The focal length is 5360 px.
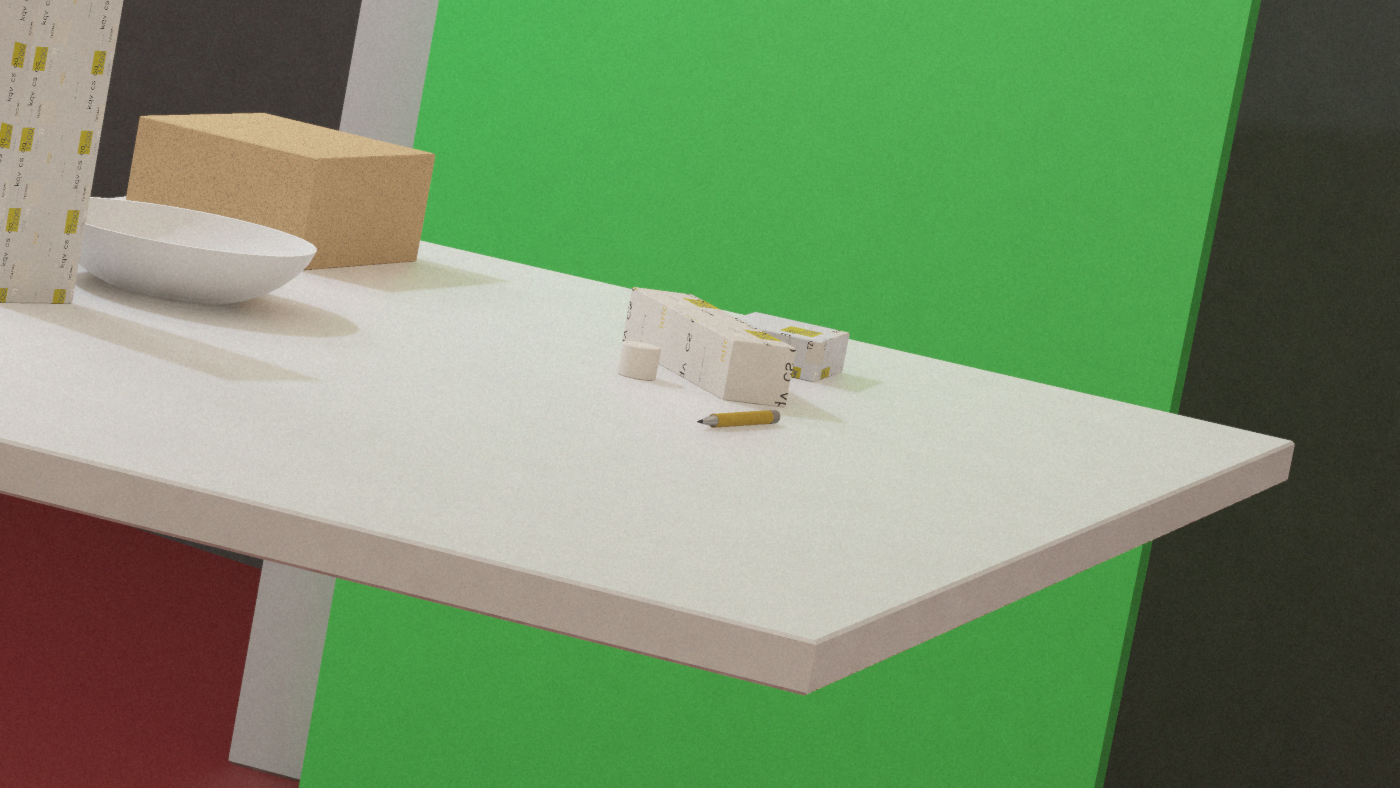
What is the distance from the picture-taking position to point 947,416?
367.3 centimetres

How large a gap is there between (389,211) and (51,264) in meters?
0.511

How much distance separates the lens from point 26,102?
3.371 m

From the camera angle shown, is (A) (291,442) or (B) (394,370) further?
(B) (394,370)

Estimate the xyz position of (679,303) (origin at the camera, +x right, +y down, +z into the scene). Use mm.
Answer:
(-14, -62, 3681)

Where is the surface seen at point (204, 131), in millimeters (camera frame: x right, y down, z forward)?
(-353, -187, 3813)

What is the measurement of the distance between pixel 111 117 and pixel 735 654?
13.456 feet

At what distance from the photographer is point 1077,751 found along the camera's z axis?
526.8 centimetres

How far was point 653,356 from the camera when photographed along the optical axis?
357.6 centimetres

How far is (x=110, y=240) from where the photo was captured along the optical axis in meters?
3.490

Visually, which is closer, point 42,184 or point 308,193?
point 42,184

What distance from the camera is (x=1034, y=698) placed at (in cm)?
527.8

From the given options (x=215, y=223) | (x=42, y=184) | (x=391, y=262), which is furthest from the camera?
(x=391, y=262)

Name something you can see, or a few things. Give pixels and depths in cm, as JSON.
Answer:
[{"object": "cylinder", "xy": [639, 360], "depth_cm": 357.3}]

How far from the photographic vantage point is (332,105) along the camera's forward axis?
21.665 feet

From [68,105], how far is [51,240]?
0.088 m

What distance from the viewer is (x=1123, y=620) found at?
5242mm

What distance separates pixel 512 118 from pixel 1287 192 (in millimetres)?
958
